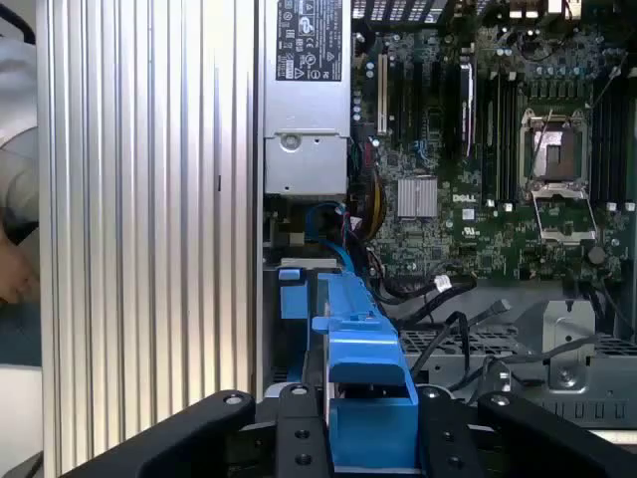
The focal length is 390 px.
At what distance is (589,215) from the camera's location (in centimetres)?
44.1

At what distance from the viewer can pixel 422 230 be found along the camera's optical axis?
0.445m

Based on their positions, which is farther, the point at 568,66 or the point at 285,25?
the point at 568,66

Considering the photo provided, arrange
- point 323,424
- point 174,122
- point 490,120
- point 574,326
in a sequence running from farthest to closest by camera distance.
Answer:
point 174,122
point 490,120
point 574,326
point 323,424

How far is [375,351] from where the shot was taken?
11.5 centimetres

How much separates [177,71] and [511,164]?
40.1 centimetres

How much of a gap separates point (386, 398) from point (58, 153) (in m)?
0.517

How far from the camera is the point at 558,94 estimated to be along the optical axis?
0.432 m

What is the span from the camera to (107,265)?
476mm

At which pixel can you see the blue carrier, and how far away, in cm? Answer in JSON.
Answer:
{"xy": [362, 383], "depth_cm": 11.2}

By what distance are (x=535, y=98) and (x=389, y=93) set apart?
0.164 metres

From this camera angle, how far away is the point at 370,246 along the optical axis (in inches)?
17.54

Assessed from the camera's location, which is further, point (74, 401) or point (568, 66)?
point (74, 401)

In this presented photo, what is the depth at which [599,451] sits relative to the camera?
3.28 inches

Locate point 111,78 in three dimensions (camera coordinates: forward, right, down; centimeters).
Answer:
(46.5, -24.8, -19.7)

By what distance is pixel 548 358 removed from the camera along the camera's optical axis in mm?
369

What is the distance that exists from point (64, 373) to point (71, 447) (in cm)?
9.3

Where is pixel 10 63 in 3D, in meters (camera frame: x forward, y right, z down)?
(0.648, -0.514, -0.300)
